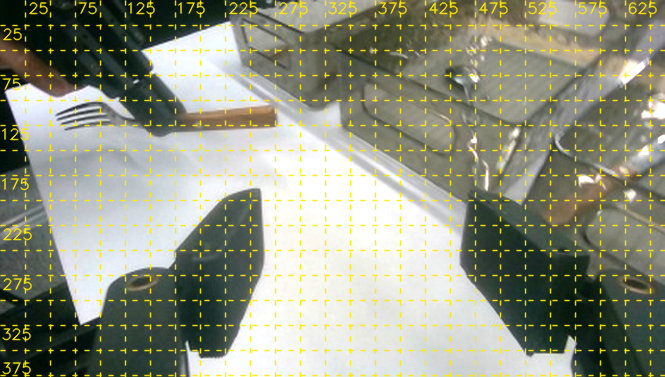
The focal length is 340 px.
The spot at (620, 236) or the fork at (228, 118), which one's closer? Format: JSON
{"estimate": "spot at (620, 236)"}
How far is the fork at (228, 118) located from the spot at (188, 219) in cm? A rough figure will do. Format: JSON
{"estimate_cm": 8}
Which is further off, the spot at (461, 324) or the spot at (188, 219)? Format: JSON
{"estimate": "spot at (188, 219)"}
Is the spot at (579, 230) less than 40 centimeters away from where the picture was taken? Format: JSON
{"estimate": true}
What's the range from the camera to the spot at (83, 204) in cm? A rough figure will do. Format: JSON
{"estimate_cm": 27}
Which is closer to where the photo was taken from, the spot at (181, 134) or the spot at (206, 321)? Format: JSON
{"estimate": "spot at (206, 321)"}
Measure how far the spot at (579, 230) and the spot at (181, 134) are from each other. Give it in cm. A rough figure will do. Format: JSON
{"estimate_cm": 32}
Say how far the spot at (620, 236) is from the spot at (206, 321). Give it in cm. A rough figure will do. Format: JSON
{"estimate_cm": 20}
